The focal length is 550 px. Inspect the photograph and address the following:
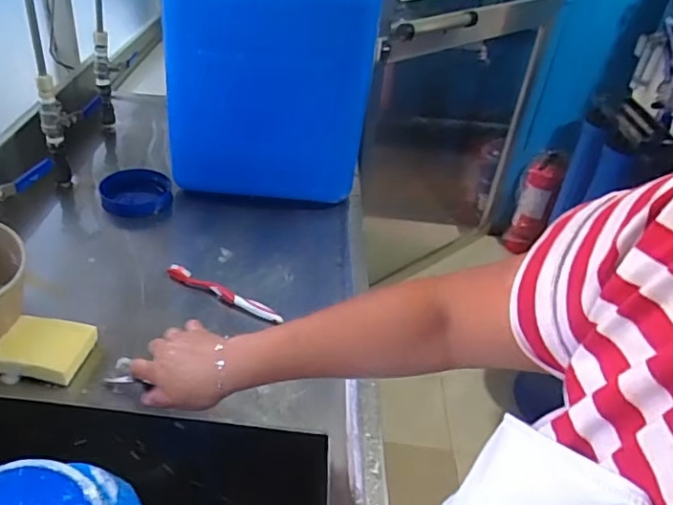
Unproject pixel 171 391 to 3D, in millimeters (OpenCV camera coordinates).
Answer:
(-164, 138, 531)

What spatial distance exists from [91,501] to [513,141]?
7.475 feet

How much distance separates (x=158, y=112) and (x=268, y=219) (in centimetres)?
57.9

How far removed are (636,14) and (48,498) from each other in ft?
7.49

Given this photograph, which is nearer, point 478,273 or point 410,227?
point 478,273

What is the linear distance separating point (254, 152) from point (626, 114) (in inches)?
63.64

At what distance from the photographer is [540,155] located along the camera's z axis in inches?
91.57

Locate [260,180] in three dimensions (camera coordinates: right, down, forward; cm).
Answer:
(-13.2, -12.4, 93.0)

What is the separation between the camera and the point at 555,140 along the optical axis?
7.497ft

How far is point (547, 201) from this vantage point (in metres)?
2.37

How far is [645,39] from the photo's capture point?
1.98 metres

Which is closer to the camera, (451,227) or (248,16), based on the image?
(248,16)

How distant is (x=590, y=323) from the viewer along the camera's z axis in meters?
0.30

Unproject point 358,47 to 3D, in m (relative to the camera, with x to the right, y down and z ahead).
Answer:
(0.032, -0.314, 0.841)

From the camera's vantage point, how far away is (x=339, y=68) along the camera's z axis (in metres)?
0.85

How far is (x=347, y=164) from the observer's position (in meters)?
0.94

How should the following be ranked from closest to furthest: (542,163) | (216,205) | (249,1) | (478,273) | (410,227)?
(478,273) < (249,1) < (216,205) < (542,163) < (410,227)

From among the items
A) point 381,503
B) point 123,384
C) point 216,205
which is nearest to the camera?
point 381,503

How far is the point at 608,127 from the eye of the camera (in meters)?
2.03

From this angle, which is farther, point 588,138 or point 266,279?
point 588,138

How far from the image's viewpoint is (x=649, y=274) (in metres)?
0.27

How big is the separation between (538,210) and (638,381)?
89.83 inches

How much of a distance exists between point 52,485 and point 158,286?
439 mm
